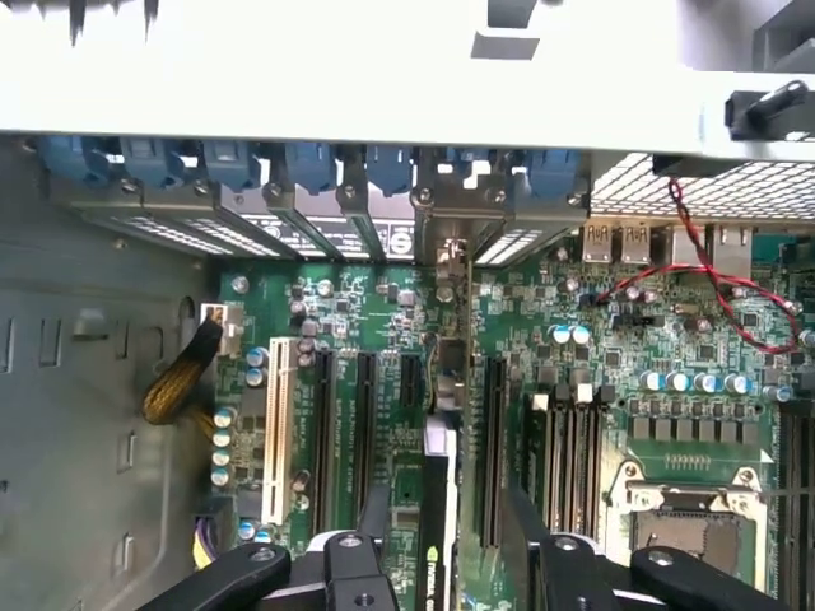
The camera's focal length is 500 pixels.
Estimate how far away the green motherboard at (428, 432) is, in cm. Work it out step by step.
Real size ≈ 26.6 cm
Edges: (231, 432), (777, 432)
Size in pixels = 777 - 231 = 546 px
Depth = focal length · real size / size in pixels = 500 · 26.6 / 546 = 24.4 cm
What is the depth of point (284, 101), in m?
0.096
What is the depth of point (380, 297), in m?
0.246
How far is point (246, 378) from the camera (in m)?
0.240
